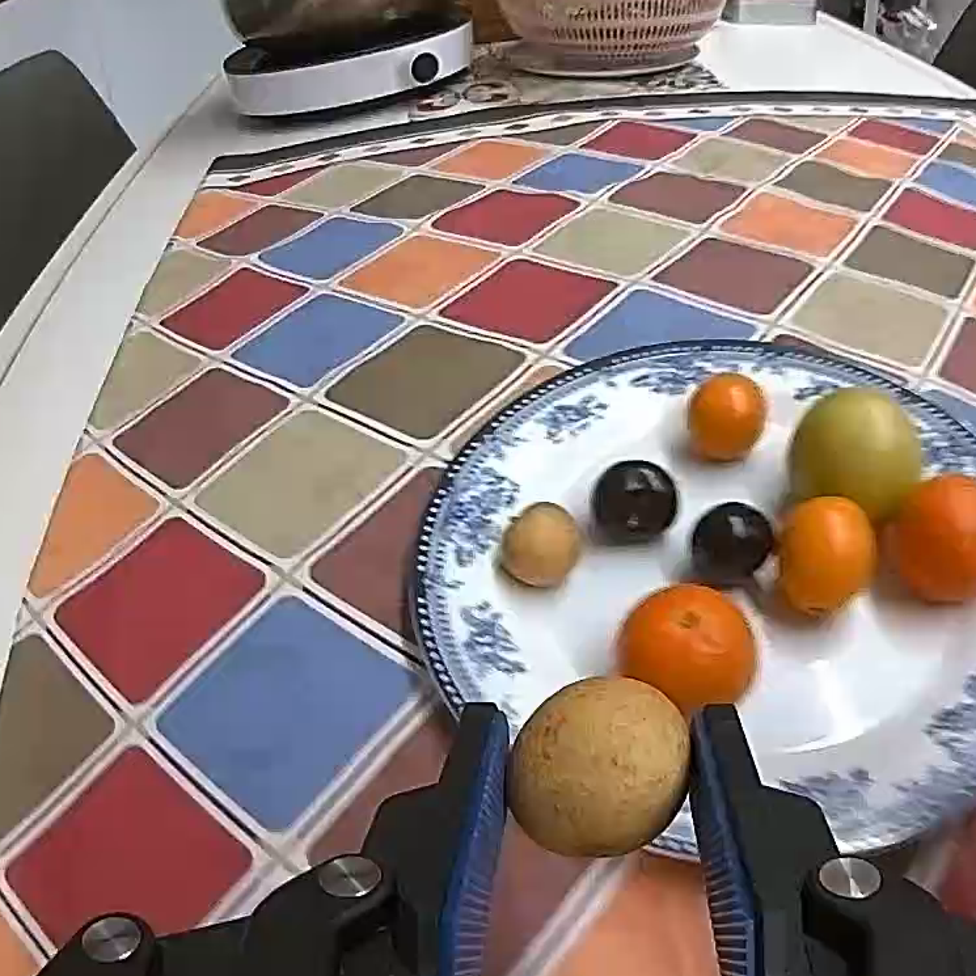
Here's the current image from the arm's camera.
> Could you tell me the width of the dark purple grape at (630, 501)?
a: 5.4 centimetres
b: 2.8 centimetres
b
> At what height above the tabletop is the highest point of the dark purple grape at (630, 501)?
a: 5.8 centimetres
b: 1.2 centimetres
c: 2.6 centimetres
c
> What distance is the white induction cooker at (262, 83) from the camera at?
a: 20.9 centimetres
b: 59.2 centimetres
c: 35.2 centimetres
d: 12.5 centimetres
b
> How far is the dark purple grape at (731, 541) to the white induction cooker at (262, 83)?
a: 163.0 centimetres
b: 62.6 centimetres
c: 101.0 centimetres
b
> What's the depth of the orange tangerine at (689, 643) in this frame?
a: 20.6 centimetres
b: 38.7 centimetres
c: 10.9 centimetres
a
